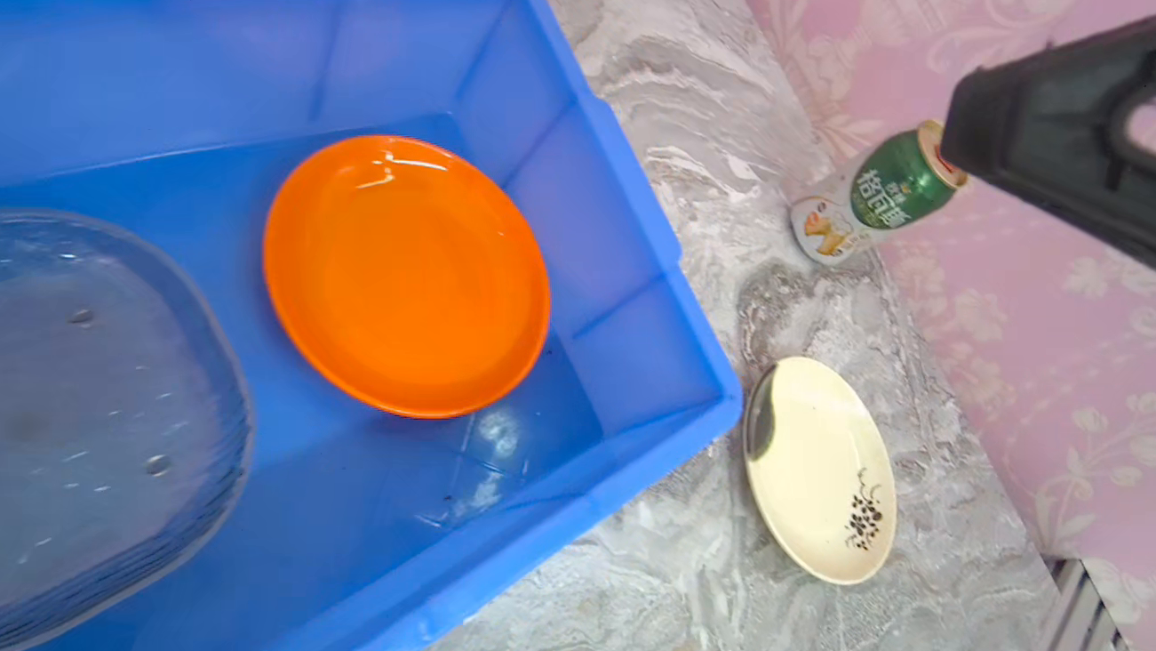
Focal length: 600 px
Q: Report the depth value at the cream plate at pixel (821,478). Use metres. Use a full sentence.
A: Measured from the camera, the cream plate at pixel (821,478) is 0.444 m away.
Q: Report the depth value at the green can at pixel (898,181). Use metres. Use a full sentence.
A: Measured from the camera, the green can at pixel (898,181) is 0.438 m away.
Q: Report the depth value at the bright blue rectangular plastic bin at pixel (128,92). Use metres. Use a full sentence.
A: Measured from the camera, the bright blue rectangular plastic bin at pixel (128,92) is 0.243 m away.
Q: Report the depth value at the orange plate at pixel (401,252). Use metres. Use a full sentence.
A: Measured from the camera, the orange plate at pixel (401,252) is 0.320 m away.
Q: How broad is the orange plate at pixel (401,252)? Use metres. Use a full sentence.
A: The estimated width of the orange plate at pixel (401,252) is 0.148 m.
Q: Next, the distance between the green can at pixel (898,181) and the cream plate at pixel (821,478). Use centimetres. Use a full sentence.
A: From the green can at pixel (898,181) to the cream plate at pixel (821,478) it is 21.1 cm.
